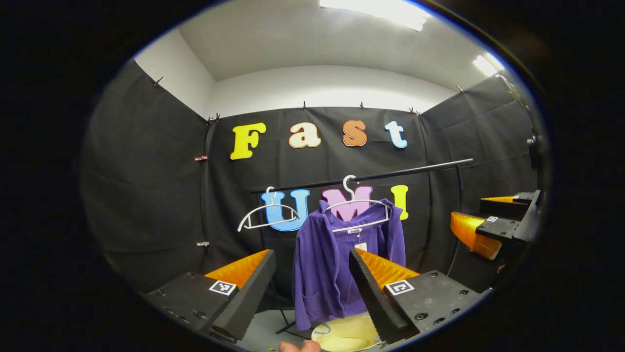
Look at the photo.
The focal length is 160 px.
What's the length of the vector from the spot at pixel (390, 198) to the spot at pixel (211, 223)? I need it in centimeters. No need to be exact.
~134 cm

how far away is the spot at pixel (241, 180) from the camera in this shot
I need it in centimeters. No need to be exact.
~103 cm

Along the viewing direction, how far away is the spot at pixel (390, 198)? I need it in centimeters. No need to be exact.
~103 cm

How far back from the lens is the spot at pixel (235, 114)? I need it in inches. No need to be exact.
~46 in

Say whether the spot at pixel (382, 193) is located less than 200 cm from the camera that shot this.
yep

